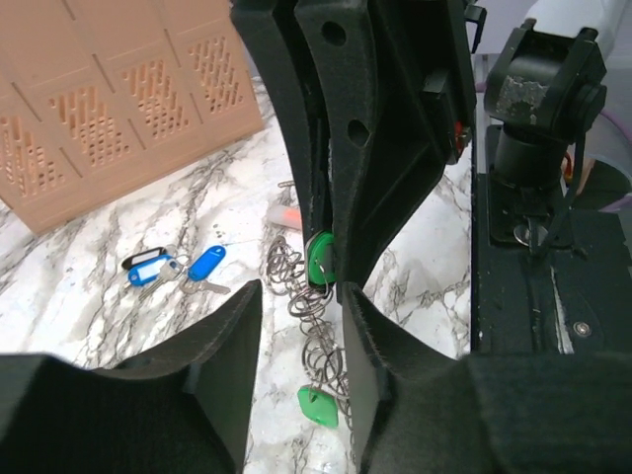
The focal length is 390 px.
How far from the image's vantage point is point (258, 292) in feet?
0.460

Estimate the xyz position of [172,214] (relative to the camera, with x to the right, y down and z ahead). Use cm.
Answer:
(-17.7, -3.2, 46.4)

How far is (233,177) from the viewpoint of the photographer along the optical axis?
0.497 metres

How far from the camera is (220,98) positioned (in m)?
0.505

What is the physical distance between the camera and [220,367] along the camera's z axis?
8.6cm

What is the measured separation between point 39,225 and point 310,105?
1.537ft

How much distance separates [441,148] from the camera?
167mm

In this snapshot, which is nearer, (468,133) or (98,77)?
(468,133)

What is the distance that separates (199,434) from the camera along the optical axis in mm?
72

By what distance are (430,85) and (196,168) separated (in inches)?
17.29

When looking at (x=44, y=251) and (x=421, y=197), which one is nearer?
(x=421, y=197)

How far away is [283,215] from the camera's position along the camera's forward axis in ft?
1.373

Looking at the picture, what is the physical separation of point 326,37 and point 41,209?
1.573 feet

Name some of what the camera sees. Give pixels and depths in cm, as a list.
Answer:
- green key [320, 263]: 16.0 cm

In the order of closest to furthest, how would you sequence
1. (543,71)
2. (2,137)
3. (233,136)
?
(543,71) < (2,137) < (233,136)

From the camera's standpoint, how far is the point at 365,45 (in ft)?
0.353

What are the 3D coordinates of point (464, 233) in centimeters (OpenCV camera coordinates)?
(14.3, -0.8, 38.1)

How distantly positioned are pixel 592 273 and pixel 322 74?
0.321 m
